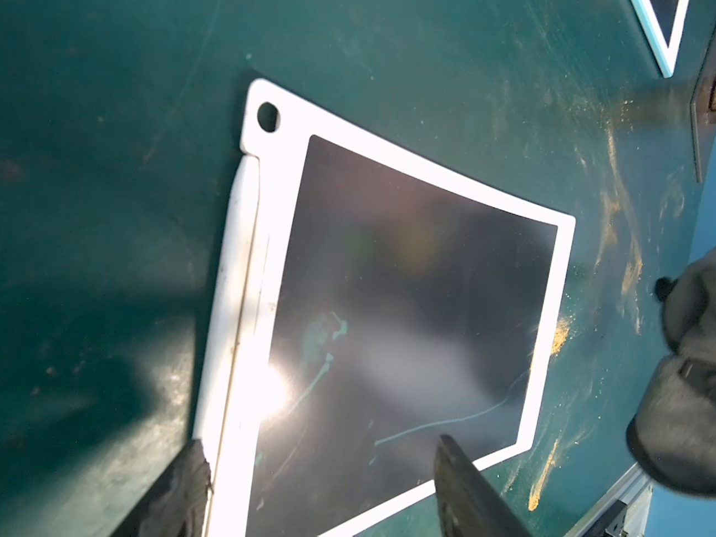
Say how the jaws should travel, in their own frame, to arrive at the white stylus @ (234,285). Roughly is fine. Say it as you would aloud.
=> Left: three centimetres, then up: two centimetres, then forward: three centimetres.
